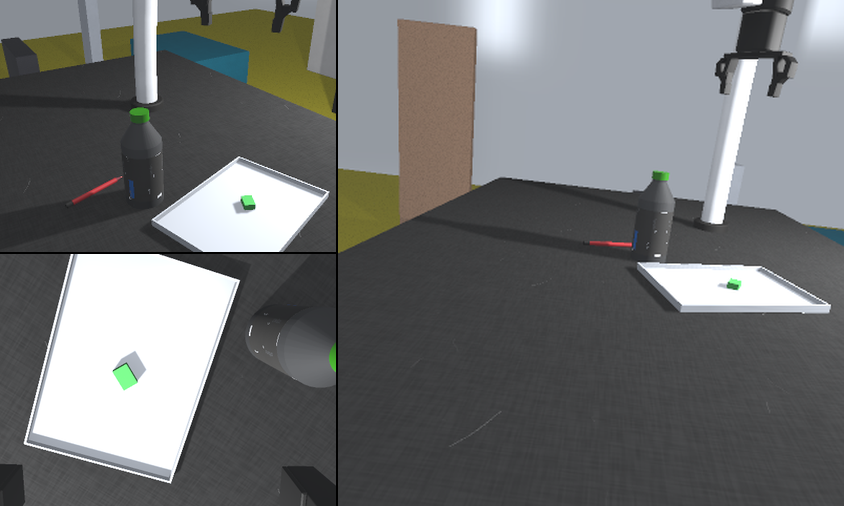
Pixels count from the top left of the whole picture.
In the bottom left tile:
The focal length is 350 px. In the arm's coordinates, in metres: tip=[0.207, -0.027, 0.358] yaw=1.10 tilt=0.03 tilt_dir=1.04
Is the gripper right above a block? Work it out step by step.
Block: pixel (125, 376)
Going straight down, the gripper lands at: (146, 348)
Error right in the image ≈ -0.023 m
Error up in the image ≈ -0.031 m
Image right, in the arm's axes = (cos(yaw), sin(yaw)) = (cos(1.10), sin(1.10)) = (0.454, 0.891)
Image up, in the arm's axes = (-sin(yaw), cos(yaw)) = (-0.891, 0.454)
Move = error right × image right + error up × image up = -0.023 × (0.454, 0.891) + (-0.031) × (-0.891, 0.454) = (0.017, -0.035) m
Target = tip + move = (0.207, -0.027) + (0.017, -0.035) = (0.224, -0.062) m
Length of the move = √(0.017² + (-0.035)²) = 0.039 m
Lined up (within 0.02 m)? 0.039 ≥ 0.02, so no
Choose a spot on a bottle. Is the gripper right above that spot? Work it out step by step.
Bottle: pixel (296, 342)
Going straight down, the gripper lands at: (146, 348)
Error right in the image ≈ 0.118 m
Error up in the image ≈ 0.023 m
Image right, in the arm's axes = (cos(yaw), sin(yaw)) = (cos(1.10), sin(1.10)) = (0.454, 0.891)
Image up, in the arm's axes = (-sin(yaw), cos(yaw)) = (-0.891, 0.454)
Move = error right × image right + error up × image up = 0.118 × (0.454, 0.891) + 0.023 × (-0.891, 0.454) = (0.033, 0.116) m
Target = tip + move = (0.207, -0.027) + (0.033, 0.116) = (0.240, 0.089) m
Length of the move = √(0.033² + 0.116²) = 0.121 m
Lined up (within 0.02 m)? 0.121 ≥ 0.02, so no
